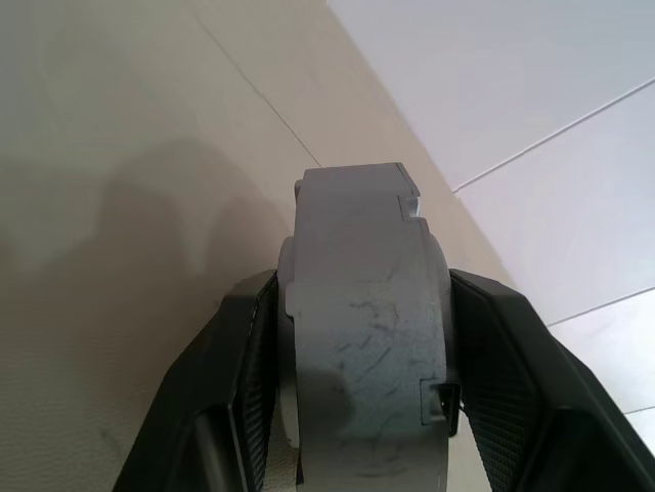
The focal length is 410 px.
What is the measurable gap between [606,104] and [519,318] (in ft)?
2.268

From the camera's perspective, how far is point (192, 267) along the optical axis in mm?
119

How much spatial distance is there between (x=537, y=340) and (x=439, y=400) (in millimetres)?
20

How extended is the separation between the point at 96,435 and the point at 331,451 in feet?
0.148

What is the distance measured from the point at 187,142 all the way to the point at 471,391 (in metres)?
0.121

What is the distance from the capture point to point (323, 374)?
7.2cm

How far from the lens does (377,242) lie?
0.082 metres

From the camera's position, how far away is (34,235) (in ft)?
0.288

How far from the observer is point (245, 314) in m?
0.073

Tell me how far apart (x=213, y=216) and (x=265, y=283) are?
0.059 meters

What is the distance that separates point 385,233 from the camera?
8.4 cm

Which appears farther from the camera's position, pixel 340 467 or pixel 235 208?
pixel 235 208

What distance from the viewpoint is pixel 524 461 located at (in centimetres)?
6.1

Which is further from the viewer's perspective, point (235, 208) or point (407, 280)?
point (235, 208)

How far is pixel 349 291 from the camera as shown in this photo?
0.075m

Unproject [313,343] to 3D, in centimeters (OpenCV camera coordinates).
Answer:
(-0.3, 1.7, 7.2)

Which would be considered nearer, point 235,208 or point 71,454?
point 71,454

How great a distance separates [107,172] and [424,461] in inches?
4.16

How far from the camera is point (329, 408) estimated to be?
0.235 ft

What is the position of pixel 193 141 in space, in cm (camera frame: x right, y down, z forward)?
(-4.9, -3.9, 14.7)

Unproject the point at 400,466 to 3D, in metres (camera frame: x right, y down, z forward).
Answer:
(0.013, 0.039, 0.072)
